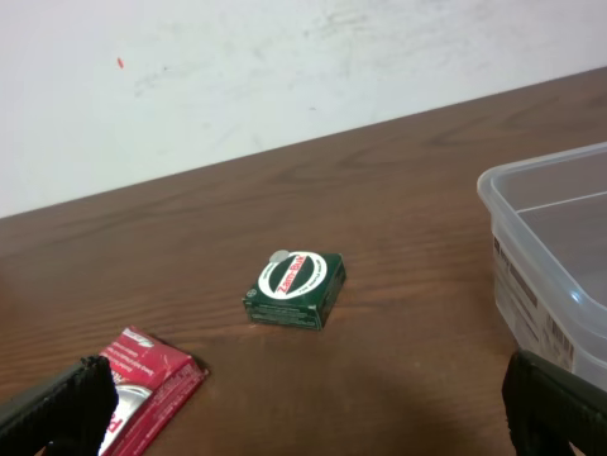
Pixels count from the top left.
Q: right of the claw: the red packet? True or false?
A: false
Q: What's the lateral misalignment of the container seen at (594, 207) relative to the jaws? Roughly is fine.
A: right by 20 centimeters
Q: How far apart are the fingertips and the small green box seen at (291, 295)? Roughly is fine.
A: roughly 22 centimeters
Q: Seen from my wrist camera, is the red packet above or below my line, and how far? Roughly is fine.
A: down by 13 centimeters
